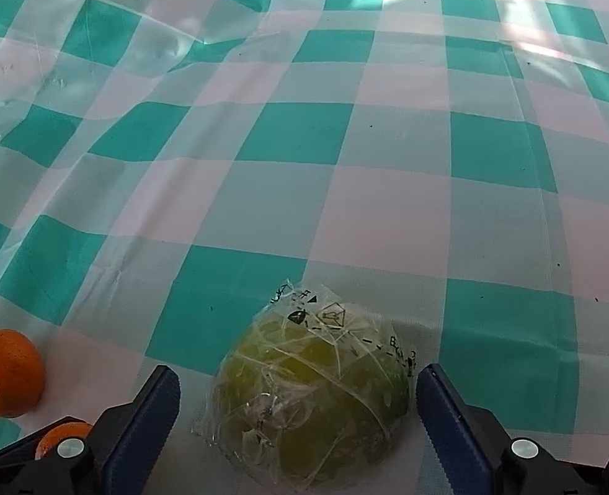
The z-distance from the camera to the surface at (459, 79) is 22.3 centimetres.
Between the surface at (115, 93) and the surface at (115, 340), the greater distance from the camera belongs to the surface at (115, 93).
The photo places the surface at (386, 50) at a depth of 25.6 centimetres.
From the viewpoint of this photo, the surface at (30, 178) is 23.5 centimetres away.
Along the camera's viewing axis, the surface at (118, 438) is 7.4 centimetres out.
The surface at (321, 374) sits 9.3 centimetres from the camera.
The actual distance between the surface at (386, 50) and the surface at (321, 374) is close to 25.0 centimetres.
